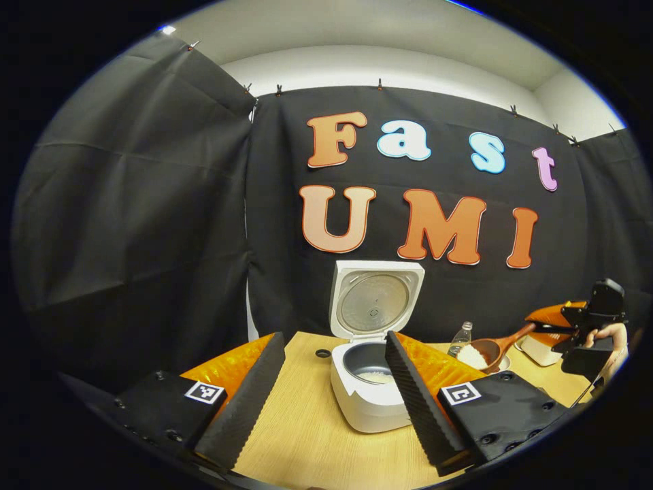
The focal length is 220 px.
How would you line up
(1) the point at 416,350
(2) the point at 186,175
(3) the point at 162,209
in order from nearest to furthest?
(1) the point at 416,350, (3) the point at 162,209, (2) the point at 186,175

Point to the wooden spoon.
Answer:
(491, 350)

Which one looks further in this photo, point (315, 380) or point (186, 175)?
point (186, 175)

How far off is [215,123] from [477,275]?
4.376 feet

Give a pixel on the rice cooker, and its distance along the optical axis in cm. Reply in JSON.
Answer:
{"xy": [368, 401], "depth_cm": 27.1}

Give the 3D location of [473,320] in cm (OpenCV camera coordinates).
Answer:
(66.5, 39.3, 77.1)

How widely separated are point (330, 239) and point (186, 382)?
0.87 meters

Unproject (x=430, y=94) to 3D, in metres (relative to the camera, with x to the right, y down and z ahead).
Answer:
(0.511, -0.865, 0.751)

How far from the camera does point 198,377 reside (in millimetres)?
76

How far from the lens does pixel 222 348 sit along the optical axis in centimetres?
80.5

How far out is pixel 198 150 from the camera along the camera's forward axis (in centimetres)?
64.7

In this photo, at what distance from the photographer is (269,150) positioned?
951mm

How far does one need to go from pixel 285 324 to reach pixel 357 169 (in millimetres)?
923

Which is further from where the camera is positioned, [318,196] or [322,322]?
[322,322]

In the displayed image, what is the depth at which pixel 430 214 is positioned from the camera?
798 mm

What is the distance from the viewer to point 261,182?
0.97m

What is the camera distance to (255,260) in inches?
40.20

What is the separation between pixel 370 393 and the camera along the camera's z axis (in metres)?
0.29

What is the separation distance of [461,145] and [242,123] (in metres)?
1.04
